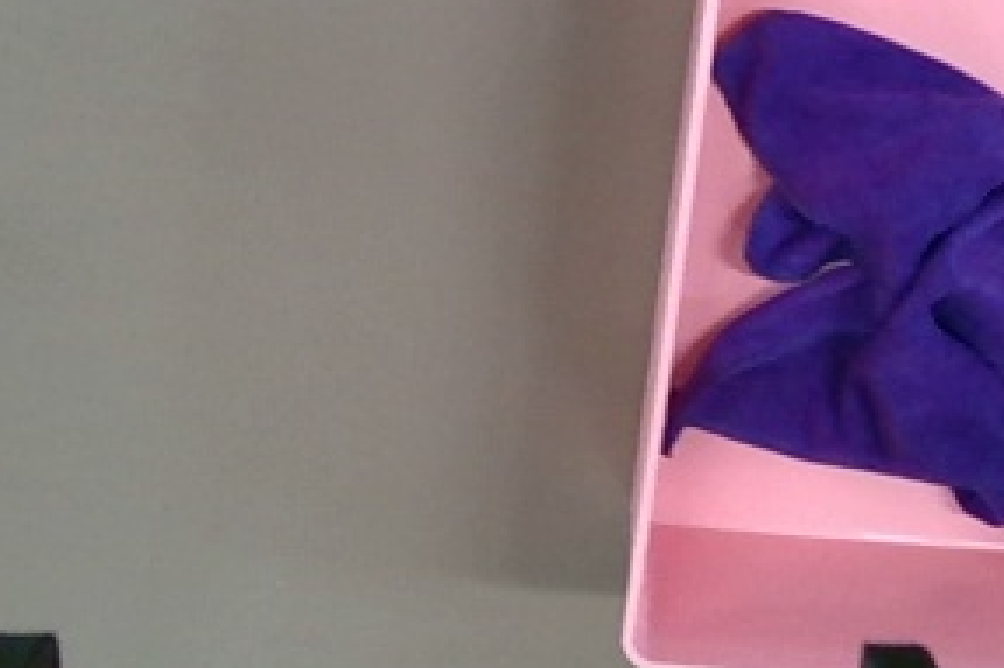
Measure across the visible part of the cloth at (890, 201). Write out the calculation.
Real size ≈ 18.5 cm
Edge pixels: (855, 465), (911, 49)
Apparent size = √((911 − 855)² + (465 − 49)²) = 420 px
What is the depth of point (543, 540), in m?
0.63
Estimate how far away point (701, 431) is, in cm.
61.0
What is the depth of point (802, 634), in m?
0.56
